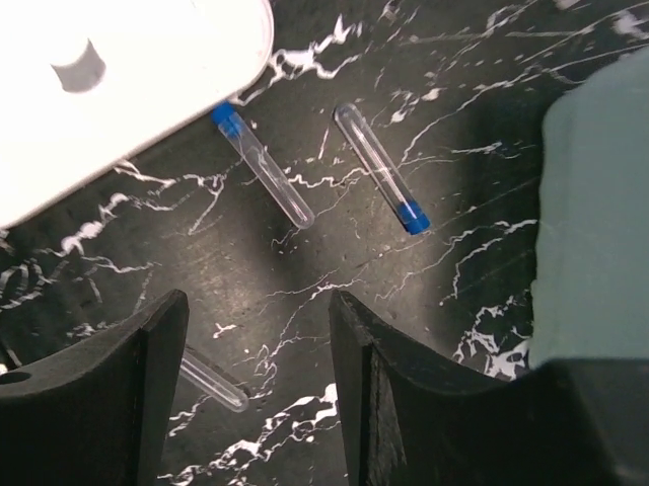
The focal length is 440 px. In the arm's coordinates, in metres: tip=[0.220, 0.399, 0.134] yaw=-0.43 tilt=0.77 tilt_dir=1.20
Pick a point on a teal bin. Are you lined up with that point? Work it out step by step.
Teal bin: pixel (620, 203)
Where the gripper would land if lowered vertically: (274, 255)
Offset right in the picture ≈ 0.141 m
Offset up in the picture ≈ 0.032 m
Picture right, in the arm's axes = (cos(yaw), sin(yaw)) = (cos(-0.43), sin(-0.43)) = (0.909, -0.417)
Picture up, in the arm's axes = (-sin(yaw), cos(yaw)) = (0.417, 0.909)
Move = offset right * picture right + offset up * picture up = 0.141 * (0.909, -0.417) + 0.032 * (0.417, 0.909) = (0.142, -0.030) m
Target = tip + move = (0.220, 0.399) + (0.142, -0.030) = (0.362, 0.369) m
Length of the move = sqrt(0.142^2 + (-0.030)^2) = 0.145 m
Lined up (within 0.02 m)? 0.145 >= 0.02, so no
